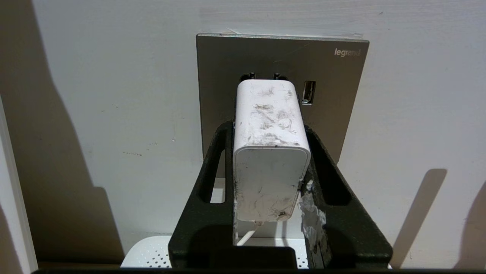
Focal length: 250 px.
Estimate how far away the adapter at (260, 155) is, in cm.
9.6
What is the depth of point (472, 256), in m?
0.205
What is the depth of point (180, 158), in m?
0.178
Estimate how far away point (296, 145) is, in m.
0.092
